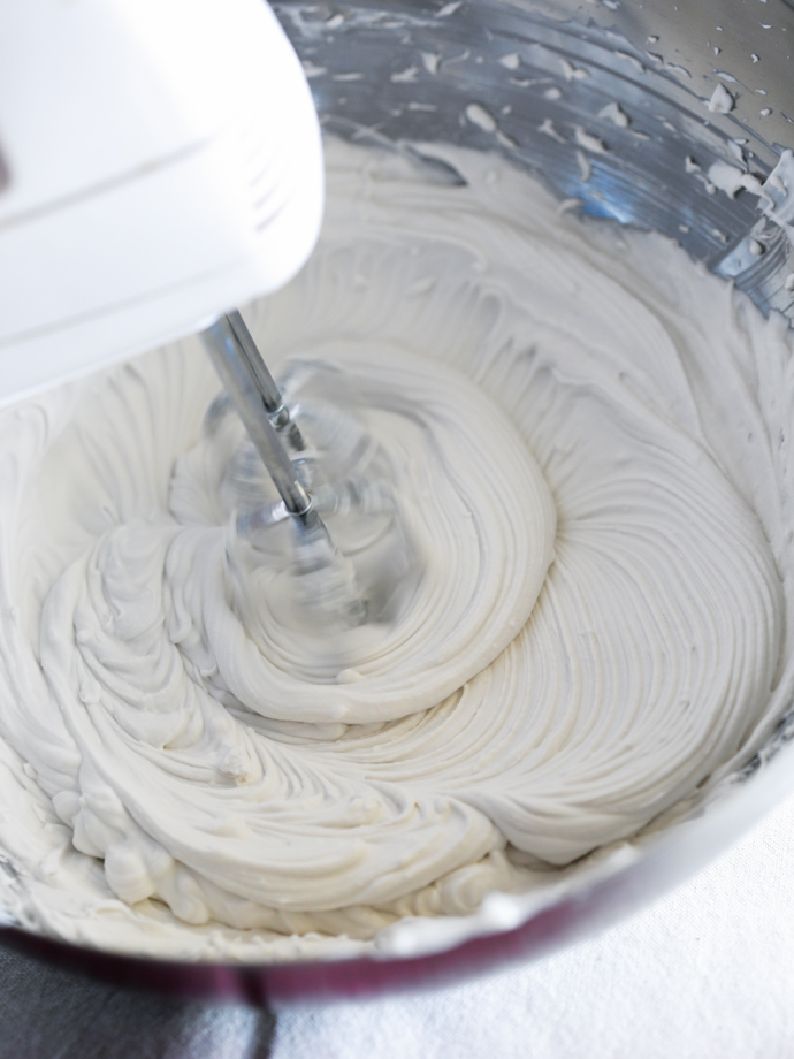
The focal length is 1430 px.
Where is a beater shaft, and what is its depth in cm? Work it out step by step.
Pixel: (259, 406)
Opposite edges: (220, 319), (307, 519)
Apparent size = √((307 − 220)² + (519 − 319)²) = 218 px
Actual size ≈ 7.0 cm
Depth = focal length × actual size / apparent size = 1430 × 7.0 / 218 = 45.9 cm
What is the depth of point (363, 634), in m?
0.516
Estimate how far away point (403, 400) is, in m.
0.572
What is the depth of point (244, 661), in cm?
50.4
